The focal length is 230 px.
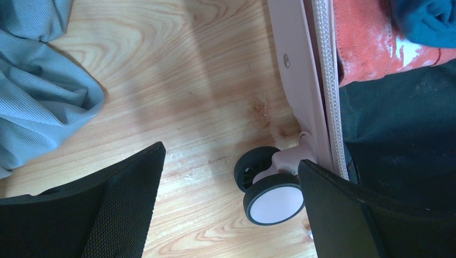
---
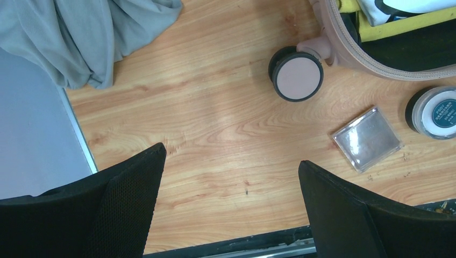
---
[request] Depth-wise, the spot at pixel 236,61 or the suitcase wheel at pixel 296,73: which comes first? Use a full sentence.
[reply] Between the suitcase wheel at pixel 296,73 and the spot at pixel 236,61, the nearer to the camera turns out to be the suitcase wheel at pixel 296,73.
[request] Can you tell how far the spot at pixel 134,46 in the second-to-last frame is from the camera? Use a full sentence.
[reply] Relative to the camera, the spot at pixel 134,46 in the second-to-last frame sits at a depth of 0.186 m.
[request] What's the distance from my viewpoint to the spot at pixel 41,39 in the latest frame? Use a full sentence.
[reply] From where the picture was taken, the spot at pixel 41,39 in the latest frame is about 0.240 m away.
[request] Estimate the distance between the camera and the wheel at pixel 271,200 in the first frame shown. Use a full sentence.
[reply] The wheel at pixel 271,200 in the first frame shown is at a depth of 0.184 m.
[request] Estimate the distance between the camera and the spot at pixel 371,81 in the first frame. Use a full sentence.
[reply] From the lens, the spot at pixel 371,81 in the first frame is about 0.198 m away.
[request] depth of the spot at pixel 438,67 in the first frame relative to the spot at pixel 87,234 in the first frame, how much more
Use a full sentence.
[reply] The offset in depth of the spot at pixel 438,67 in the first frame relative to the spot at pixel 87,234 in the first frame is 0.133 m.
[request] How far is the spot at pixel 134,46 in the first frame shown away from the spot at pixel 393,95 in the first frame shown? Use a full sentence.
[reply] The distance of the spot at pixel 134,46 in the first frame shown from the spot at pixel 393,95 in the first frame shown is about 0.227 m.
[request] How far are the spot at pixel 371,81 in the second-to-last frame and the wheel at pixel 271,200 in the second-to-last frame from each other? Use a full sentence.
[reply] Going straight from the spot at pixel 371,81 in the second-to-last frame to the wheel at pixel 271,200 in the second-to-last frame covers 0.133 m.
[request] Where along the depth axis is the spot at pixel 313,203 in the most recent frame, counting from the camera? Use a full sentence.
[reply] The depth of the spot at pixel 313,203 in the most recent frame is 0.121 m.
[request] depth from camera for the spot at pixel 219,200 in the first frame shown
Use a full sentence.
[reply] The spot at pixel 219,200 in the first frame shown appears at a camera distance of 0.241 m.
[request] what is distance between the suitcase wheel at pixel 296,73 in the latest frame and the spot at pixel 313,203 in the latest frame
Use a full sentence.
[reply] As the crow flies, the suitcase wheel at pixel 296,73 in the latest frame to the spot at pixel 313,203 in the latest frame is 0.162 m.
